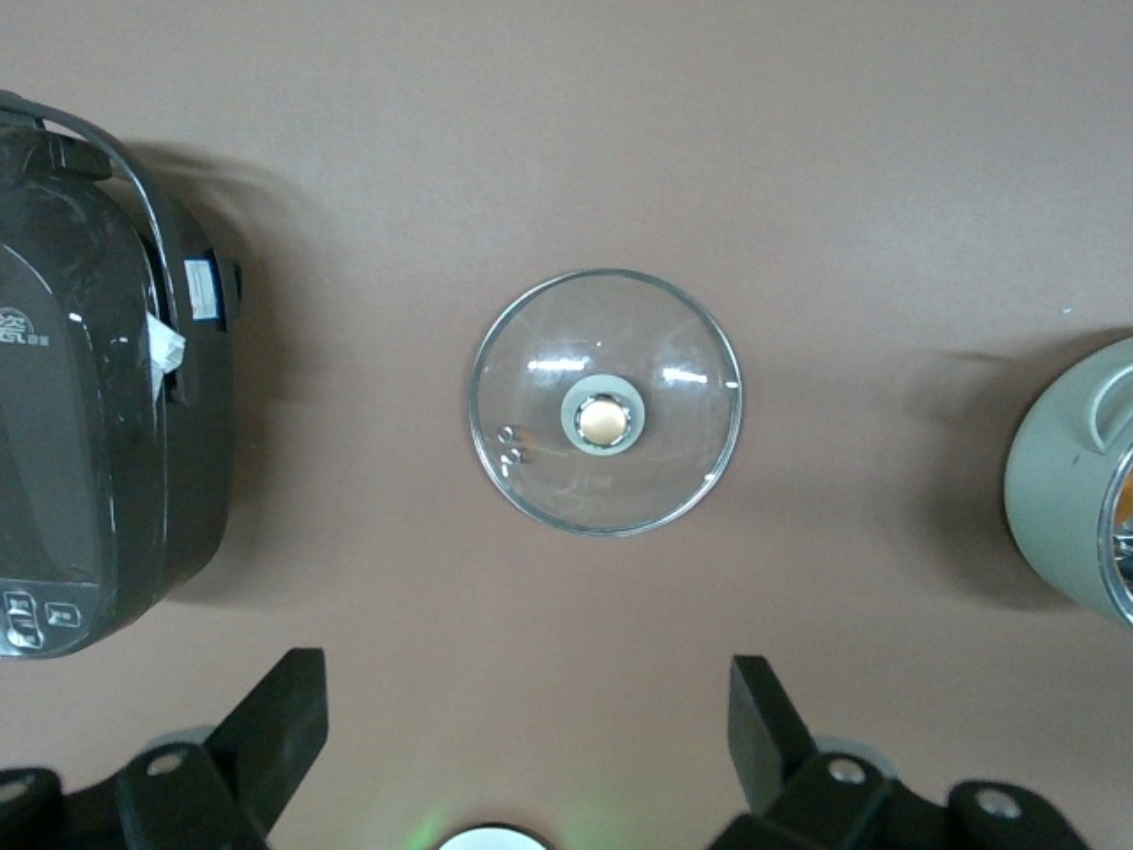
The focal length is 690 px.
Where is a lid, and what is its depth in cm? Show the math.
Position in the image: (602, 479)
Edges: (468, 402), (742, 402)
Apparent size = 742 - 468 = 274 px
Actual size ≈ 24.4 cm
Depth = focal length × actual size / apparent size = 690 × 24.4 / 274 = 61.4 cm
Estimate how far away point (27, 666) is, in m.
0.690
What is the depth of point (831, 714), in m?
0.671
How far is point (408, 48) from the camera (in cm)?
55.6
